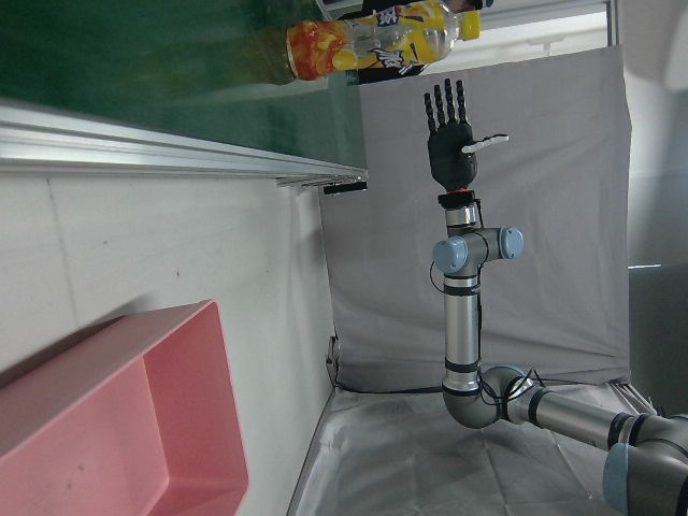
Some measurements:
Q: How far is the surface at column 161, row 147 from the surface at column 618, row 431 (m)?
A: 1.040 m
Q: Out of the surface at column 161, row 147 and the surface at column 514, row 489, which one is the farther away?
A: the surface at column 514, row 489
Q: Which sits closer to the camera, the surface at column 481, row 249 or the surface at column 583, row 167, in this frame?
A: the surface at column 481, row 249
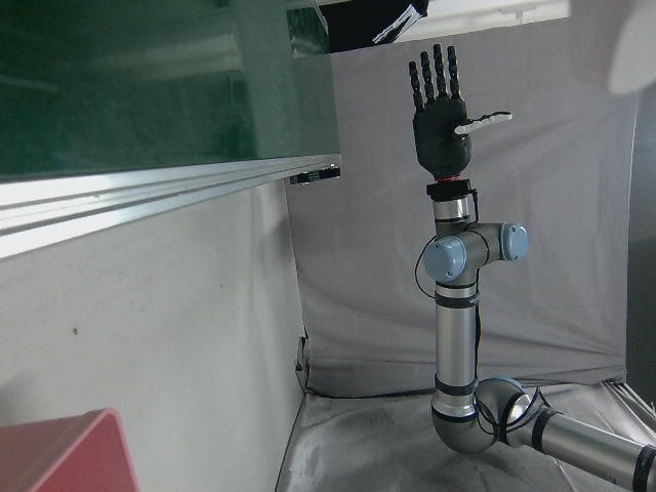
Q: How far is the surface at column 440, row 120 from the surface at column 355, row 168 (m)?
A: 0.427 m
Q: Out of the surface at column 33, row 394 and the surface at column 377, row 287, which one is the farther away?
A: the surface at column 377, row 287
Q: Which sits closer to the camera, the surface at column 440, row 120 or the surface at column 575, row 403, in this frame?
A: the surface at column 440, row 120
